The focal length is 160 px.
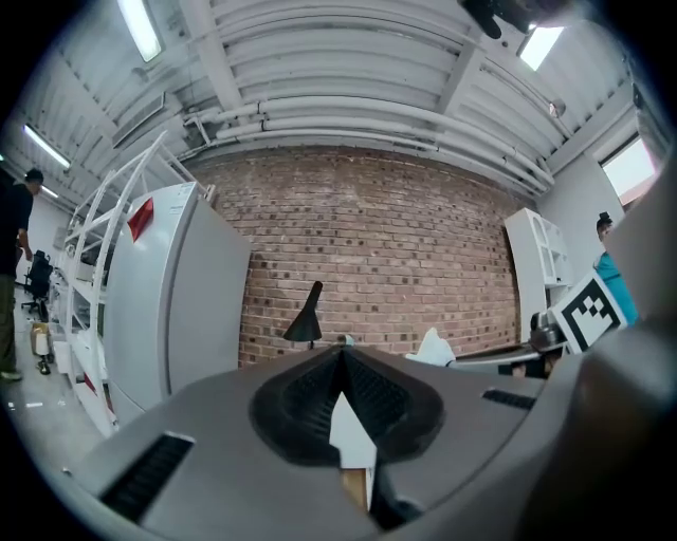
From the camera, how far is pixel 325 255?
0.984 m

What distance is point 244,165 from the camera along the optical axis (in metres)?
1.148

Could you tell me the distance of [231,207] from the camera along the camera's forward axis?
3.427 feet

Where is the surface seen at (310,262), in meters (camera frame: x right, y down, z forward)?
(-0.181, -0.051, 0.970)

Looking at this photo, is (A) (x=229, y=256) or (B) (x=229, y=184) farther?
(B) (x=229, y=184)

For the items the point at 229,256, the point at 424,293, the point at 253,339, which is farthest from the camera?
the point at 424,293

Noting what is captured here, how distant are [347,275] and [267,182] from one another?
3.177 feet

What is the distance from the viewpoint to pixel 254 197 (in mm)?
1069

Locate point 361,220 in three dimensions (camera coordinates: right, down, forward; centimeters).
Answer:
(14.5, -34.4, 104.9)

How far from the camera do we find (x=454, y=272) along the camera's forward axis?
0.989m

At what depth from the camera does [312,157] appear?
3.848 feet

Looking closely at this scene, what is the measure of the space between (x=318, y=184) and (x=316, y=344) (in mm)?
1107

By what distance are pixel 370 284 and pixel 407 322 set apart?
329 millimetres

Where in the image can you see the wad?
(433, 347)

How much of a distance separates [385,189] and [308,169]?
2.072 feet

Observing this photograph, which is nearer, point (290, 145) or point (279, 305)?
point (279, 305)

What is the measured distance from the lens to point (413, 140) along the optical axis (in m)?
1.064

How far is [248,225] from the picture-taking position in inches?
39.89
